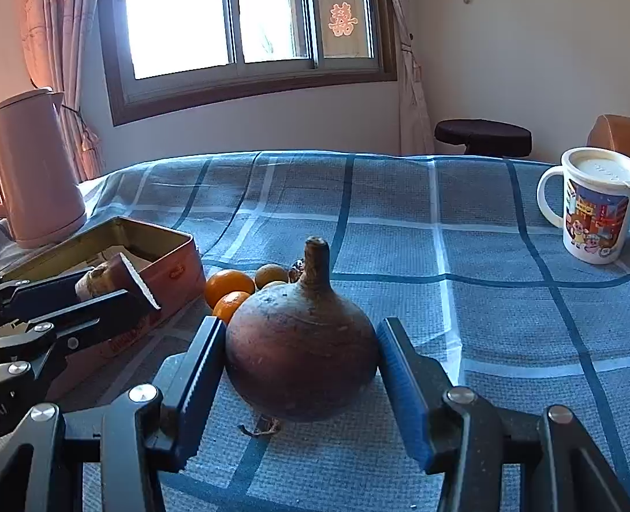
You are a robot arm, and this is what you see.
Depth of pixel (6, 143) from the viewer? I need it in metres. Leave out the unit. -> 0.344
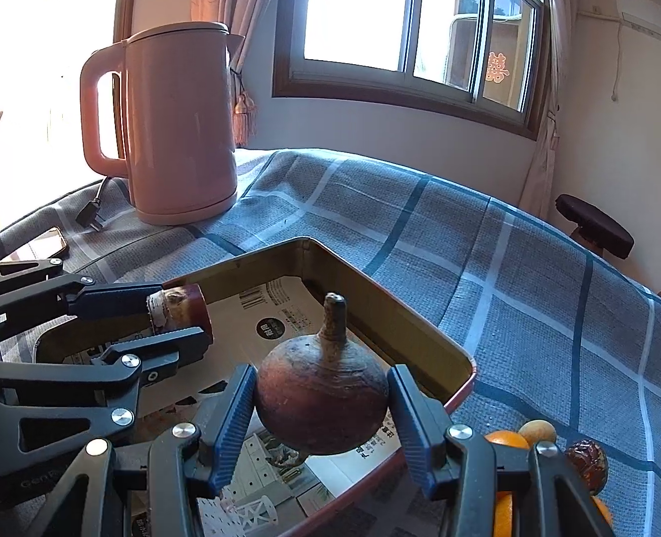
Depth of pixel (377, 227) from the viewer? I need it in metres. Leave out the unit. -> 0.308
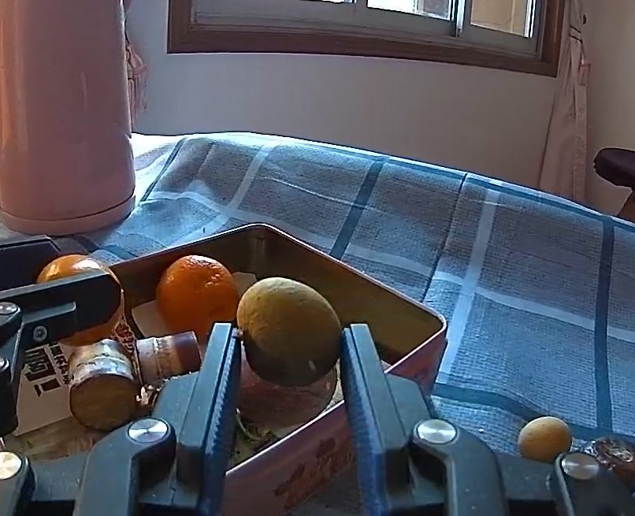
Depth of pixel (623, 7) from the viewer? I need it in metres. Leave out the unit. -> 1.826
